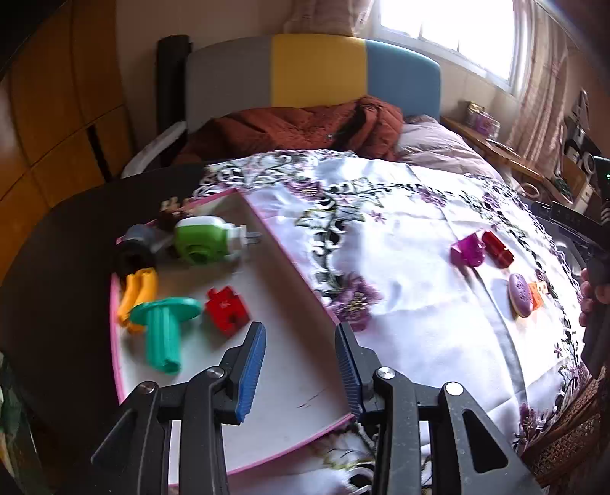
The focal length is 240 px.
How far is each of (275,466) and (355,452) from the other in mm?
63

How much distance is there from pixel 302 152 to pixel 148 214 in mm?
307

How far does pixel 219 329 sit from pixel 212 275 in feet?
0.21

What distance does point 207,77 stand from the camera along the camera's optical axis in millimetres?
666

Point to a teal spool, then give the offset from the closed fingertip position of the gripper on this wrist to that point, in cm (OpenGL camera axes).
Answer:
[164, 335], offset (-11.0, -2.2, -3.2)

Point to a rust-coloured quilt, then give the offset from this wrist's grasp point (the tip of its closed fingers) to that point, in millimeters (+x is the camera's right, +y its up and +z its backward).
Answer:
(305, 125), offset (17, 480, -518)

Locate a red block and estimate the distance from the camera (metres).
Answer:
[227, 310], 0.198 metres

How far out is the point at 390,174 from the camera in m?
0.41

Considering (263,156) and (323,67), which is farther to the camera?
(323,67)

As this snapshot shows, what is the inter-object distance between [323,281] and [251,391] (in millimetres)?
177

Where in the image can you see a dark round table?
(57, 248)

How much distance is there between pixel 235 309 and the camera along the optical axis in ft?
0.65

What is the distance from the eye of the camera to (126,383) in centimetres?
14.1

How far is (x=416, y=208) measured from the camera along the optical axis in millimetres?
339

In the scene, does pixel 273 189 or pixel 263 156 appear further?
pixel 263 156

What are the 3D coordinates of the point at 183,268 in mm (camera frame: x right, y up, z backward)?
(-134, -2, -248)

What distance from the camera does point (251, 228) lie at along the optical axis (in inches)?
11.18

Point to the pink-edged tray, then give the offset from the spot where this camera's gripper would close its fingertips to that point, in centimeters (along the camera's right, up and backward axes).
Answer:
(289, 384), offset (-0.8, -6.0, -4.0)

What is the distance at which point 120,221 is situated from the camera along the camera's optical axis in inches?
12.63

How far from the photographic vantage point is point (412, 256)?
268 mm

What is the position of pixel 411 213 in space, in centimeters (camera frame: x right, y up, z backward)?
(17.4, 8.1, -32.8)

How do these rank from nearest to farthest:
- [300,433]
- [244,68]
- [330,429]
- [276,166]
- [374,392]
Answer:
[374,392] < [330,429] < [300,433] < [276,166] < [244,68]
